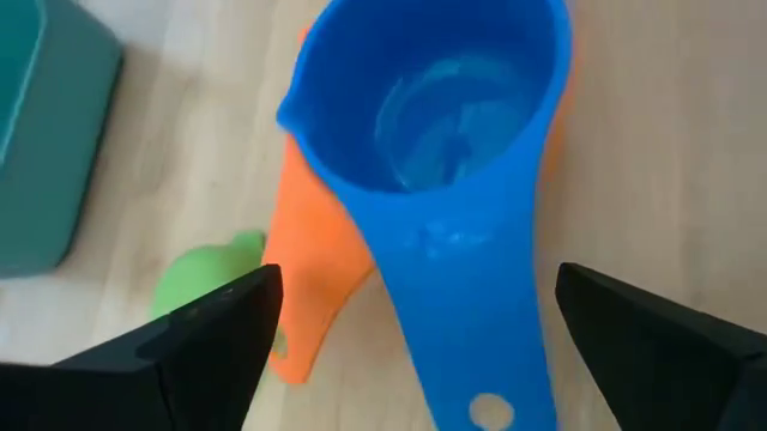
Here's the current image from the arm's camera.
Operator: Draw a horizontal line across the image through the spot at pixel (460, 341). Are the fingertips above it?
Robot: yes
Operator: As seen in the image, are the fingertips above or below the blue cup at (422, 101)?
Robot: below
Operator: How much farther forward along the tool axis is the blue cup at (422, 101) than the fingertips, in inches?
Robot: approximately 2.1 inches
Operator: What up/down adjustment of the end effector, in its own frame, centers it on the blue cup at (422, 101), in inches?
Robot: up by 1.9 inches
